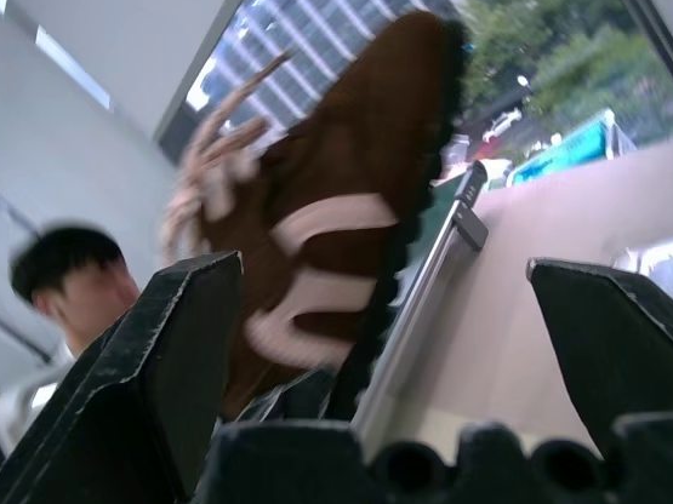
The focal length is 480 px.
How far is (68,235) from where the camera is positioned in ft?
2.985

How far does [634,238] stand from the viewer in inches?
17.46

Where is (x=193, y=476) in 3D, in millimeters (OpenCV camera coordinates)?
(-21, 33, 71)

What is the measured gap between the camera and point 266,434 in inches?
2.02

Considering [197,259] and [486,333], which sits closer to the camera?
[197,259]

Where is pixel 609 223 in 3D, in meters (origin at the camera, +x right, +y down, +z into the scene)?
(0.284, -0.030, 0.487)

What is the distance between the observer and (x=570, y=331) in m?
0.088

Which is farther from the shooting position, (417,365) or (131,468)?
(417,365)

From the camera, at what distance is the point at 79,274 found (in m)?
0.894

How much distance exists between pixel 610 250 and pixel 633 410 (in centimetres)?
44.4

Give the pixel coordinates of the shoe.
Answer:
(346, 199)

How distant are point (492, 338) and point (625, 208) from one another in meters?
0.193

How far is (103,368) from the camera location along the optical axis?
0.197ft

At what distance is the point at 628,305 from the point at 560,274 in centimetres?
1.9

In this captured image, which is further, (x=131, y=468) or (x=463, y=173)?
(x=463, y=173)

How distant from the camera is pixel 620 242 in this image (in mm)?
452

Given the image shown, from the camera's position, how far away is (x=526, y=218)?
60.7 centimetres

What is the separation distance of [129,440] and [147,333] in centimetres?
1.4
